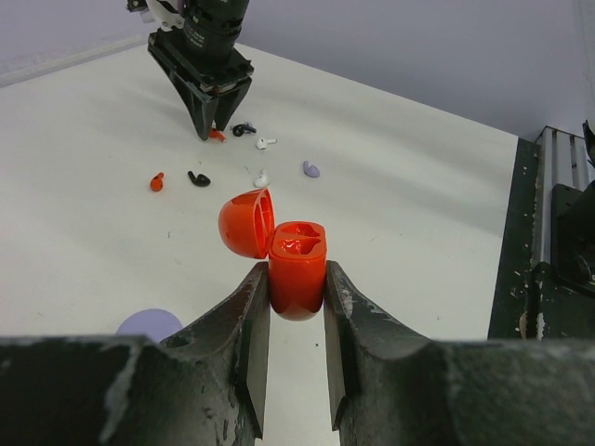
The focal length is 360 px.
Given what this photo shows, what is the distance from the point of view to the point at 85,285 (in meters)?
0.305

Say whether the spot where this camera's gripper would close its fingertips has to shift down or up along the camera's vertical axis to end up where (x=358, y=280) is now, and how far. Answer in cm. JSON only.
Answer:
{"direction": "down", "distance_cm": 3.6}

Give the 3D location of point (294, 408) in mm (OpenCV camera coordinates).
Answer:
(-6, 132, 256)

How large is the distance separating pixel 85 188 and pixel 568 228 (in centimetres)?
55.0

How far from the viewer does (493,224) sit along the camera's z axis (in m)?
0.437

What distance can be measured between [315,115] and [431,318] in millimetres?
370

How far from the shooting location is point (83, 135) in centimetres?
46.0

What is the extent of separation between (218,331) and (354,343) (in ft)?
0.101

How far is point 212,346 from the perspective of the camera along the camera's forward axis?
7.1 centimetres

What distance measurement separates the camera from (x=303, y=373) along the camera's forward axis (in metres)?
0.275

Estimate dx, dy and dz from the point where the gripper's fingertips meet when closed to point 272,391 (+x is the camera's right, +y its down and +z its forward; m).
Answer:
(-0.020, 0.104, 0.113)

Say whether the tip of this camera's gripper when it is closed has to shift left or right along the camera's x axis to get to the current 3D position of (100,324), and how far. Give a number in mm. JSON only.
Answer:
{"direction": "left", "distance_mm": 156}

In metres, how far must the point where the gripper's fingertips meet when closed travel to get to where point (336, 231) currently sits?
0.245

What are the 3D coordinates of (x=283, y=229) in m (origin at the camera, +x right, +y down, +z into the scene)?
(-0.007, 0.002, 0.134)

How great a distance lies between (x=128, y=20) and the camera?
25.98 inches

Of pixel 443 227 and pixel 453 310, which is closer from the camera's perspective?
pixel 453 310

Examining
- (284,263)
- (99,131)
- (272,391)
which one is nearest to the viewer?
(284,263)

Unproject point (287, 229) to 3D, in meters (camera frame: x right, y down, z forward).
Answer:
(-0.006, 0.003, 0.135)

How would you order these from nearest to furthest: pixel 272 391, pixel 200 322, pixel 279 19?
1. pixel 200 322
2. pixel 272 391
3. pixel 279 19

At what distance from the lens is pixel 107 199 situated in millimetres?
382

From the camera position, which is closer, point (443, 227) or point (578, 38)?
point (443, 227)

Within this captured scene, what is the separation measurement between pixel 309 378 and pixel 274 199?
207 mm

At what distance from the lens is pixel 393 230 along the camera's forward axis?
1.328 ft

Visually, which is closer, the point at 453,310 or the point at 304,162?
the point at 453,310

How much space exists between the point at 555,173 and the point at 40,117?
73.4 cm

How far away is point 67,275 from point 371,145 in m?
0.408

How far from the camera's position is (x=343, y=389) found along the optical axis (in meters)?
0.084
